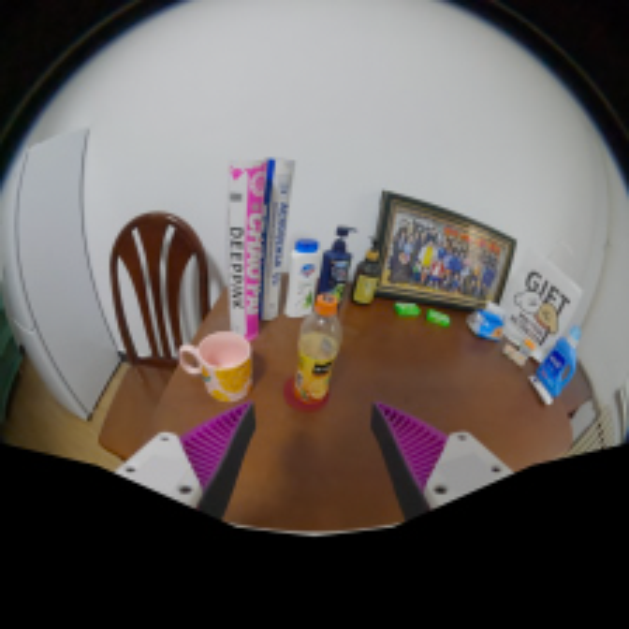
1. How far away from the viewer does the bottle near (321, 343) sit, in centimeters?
34.2 centimeters.
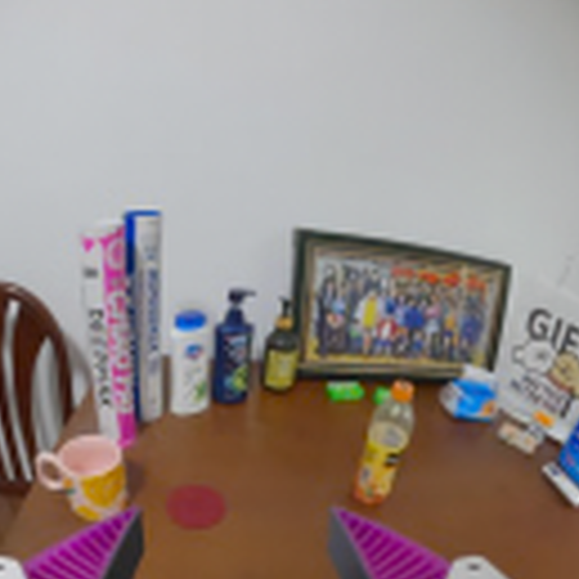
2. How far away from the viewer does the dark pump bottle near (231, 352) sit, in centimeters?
76.3 centimeters.
